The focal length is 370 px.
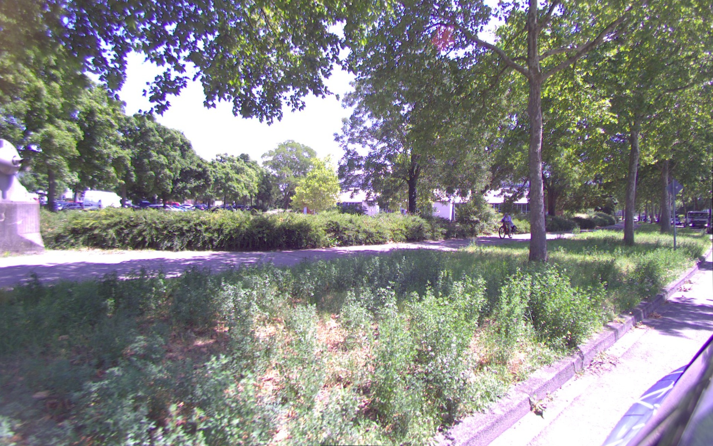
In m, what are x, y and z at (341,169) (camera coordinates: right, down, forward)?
(-0.72, -3.14, 24.40)

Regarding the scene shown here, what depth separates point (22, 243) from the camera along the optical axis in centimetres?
1034

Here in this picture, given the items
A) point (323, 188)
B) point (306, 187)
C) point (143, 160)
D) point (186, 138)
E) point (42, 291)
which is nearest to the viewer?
point (42, 291)

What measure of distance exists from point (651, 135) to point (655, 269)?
58.4ft

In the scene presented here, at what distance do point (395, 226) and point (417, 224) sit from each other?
1.37 m

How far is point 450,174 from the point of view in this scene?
2024 centimetres

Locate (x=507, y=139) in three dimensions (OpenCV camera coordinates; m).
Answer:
(7.90, -3.86, 18.64)

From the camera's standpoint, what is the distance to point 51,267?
8.78 meters

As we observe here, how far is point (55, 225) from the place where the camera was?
461 inches

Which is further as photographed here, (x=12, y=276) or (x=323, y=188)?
(x=323, y=188)

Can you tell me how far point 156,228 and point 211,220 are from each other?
1788mm

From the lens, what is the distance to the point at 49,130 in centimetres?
1600

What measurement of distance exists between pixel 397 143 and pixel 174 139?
21.1m

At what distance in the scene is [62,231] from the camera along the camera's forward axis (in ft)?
38.5

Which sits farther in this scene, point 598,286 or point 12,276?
point 12,276

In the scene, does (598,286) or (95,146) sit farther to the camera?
(95,146)

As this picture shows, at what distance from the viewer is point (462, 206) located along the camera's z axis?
2496cm

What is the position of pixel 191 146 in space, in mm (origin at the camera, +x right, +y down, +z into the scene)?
(-17549, -7613, 40320)

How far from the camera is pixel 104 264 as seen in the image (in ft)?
30.8

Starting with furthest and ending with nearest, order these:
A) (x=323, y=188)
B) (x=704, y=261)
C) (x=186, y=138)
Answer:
(x=323, y=188), (x=186, y=138), (x=704, y=261)

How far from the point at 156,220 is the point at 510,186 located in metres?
45.1

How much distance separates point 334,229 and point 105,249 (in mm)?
7969

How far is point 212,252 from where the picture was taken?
1192cm
